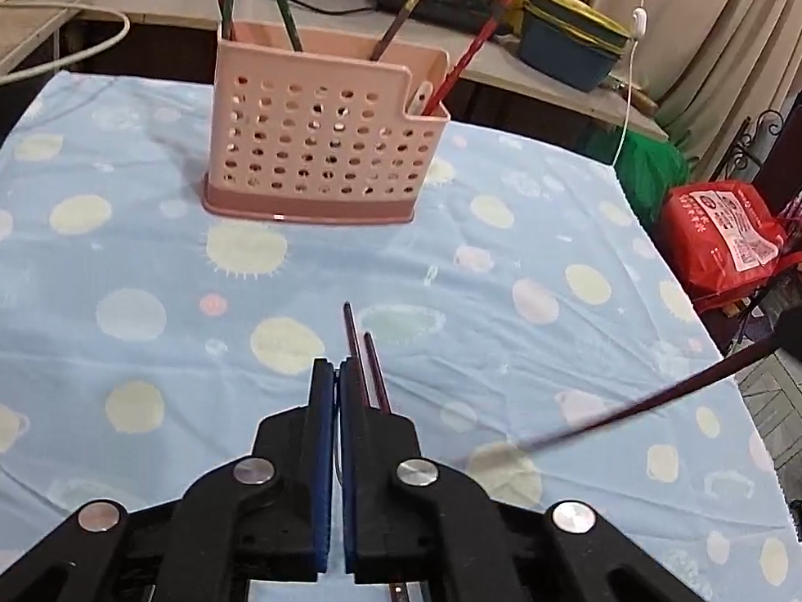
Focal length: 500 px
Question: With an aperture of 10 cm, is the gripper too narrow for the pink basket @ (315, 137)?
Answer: Yes.

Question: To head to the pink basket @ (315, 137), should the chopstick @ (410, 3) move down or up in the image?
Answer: Down.

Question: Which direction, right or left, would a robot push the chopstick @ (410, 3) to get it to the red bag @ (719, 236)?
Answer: Right.

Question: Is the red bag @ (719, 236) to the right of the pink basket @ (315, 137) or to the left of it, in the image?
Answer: Right.

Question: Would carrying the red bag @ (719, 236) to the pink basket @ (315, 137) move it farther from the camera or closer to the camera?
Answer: Closer.

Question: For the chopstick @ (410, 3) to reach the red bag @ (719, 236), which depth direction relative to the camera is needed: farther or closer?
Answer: Farther.

